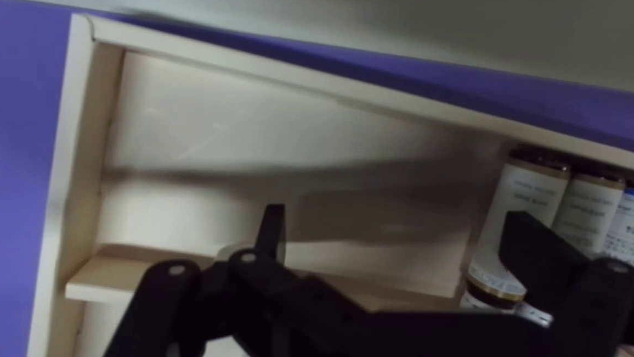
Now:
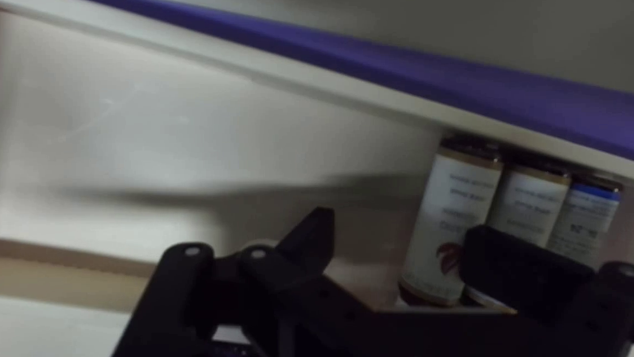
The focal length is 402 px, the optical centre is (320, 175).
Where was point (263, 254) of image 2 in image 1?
on the gripper
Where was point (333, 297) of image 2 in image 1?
on the gripper
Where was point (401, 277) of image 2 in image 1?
[467, 272]
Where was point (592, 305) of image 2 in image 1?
on the gripper
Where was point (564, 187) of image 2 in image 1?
[618, 191]
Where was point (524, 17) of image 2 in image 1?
[577, 36]
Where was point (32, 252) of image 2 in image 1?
[151, 255]
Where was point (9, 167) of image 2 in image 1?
[135, 183]
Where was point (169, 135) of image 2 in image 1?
[266, 152]
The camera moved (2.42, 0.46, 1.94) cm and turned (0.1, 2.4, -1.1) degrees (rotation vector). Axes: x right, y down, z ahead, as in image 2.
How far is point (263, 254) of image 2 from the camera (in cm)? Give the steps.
Same point in image 1: it moves with the camera, so can't triangulate
Estimated depth ≈ 11.7 cm
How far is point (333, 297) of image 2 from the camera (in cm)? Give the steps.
Same point in image 1: it moves with the camera, so can't triangulate
Estimated depth ≈ 9.1 cm
